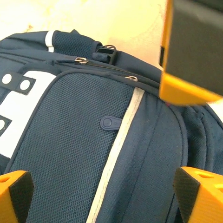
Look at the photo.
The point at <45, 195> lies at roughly 17 cm from the camera.
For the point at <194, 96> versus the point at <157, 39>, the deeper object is the point at <157, 39>.
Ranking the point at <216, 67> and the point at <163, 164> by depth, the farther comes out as the point at <163, 164>.
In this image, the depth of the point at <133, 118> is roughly 17 cm.
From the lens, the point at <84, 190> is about 16 cm away.
